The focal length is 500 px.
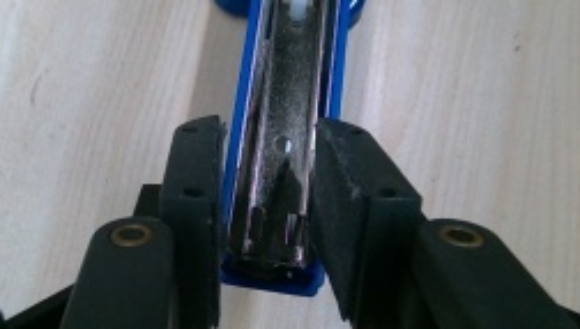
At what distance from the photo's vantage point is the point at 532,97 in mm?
174

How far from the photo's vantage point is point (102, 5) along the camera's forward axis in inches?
6.06

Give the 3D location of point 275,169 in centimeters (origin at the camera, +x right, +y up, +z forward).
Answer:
(-0.3, -0.1, 10.1)

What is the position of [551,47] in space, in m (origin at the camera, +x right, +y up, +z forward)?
(0.088, 0.040, 0.179)

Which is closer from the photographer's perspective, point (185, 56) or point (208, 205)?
point (208, 205)

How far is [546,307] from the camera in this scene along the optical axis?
65 millimetres

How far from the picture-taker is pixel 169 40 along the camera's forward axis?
15.6 centimetres

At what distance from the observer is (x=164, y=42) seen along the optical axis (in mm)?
155

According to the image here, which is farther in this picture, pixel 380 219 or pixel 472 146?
pixel 472 146

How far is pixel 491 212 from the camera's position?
0.540ft

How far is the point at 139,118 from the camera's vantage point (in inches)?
5.89

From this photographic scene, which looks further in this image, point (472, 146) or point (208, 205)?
point (472, 146)

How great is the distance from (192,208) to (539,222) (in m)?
0.130

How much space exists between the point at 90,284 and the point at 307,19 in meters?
0.073

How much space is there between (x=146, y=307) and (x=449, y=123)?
0.132m

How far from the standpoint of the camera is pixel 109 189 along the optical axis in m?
0.144

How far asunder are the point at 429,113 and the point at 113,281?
128 mm

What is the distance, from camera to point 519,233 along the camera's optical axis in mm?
165

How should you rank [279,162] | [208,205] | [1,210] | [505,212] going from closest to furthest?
[208,205]
[279,162]
[1,210]
[505,212]

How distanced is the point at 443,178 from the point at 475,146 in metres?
0.016

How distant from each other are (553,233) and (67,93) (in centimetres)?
15.8

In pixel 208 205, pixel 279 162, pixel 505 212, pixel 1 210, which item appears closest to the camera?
pixel 208 205

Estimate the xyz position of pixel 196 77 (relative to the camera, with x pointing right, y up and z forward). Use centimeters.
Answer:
(-3.0, 2.8, 15.5)
